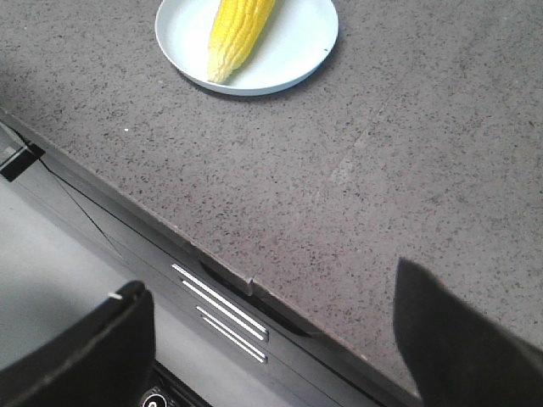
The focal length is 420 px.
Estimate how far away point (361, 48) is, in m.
0.438
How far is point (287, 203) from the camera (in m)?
0.351
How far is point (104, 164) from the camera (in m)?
0.365
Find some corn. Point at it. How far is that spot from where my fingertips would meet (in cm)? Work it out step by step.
Where the fingertips would meet: at (279, 308), depth ≈ 11.7 cm
Corn: at (240, 19), depth ≈ 39.3 cm
Ahead = object depth - fingertip depth = 39.3 - 11.7 = 27.6 cm
Right of the fingertips ≈ -3.0 cm
Down from the fingertips ≈ -19.6 cm
Distance = √(ahead² + right² + down²) = √(27.6² + (-3.0)² + (-19.6)²) = 34.0 cm
